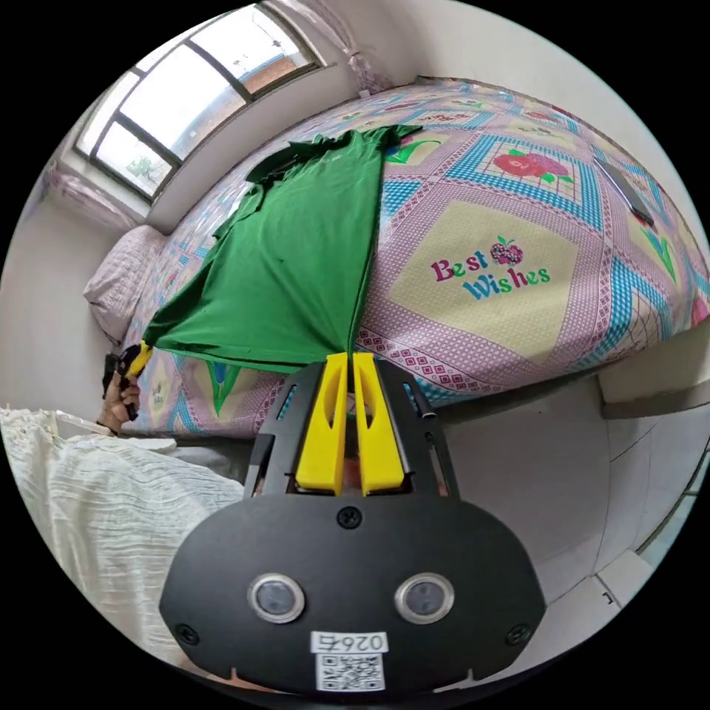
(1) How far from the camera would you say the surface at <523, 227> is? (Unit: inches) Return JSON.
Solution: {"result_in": 7.9}
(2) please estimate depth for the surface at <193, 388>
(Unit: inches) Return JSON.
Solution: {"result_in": 15.9}
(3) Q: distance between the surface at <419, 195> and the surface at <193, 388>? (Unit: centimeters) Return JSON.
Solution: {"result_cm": 61.0}
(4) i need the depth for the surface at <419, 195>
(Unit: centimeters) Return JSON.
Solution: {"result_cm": 27.9}
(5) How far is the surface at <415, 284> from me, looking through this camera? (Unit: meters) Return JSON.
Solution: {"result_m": 0.250}
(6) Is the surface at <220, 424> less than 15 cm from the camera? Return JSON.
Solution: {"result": false}
